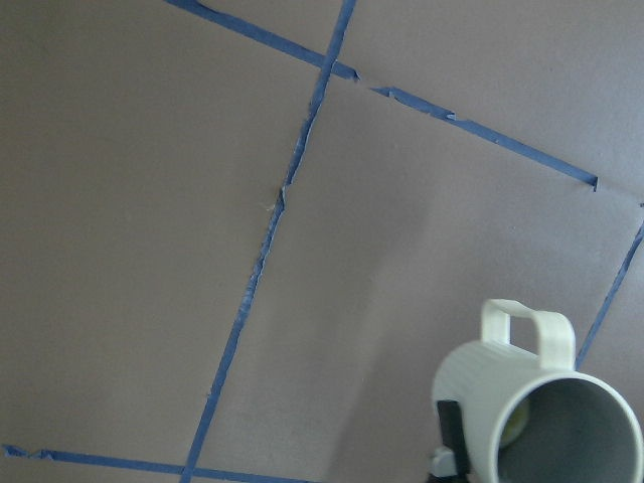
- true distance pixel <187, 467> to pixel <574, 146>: 19.3 inches.
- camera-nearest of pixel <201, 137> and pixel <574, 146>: Pixel <201, 137>.
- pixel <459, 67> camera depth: 16.1 inches.
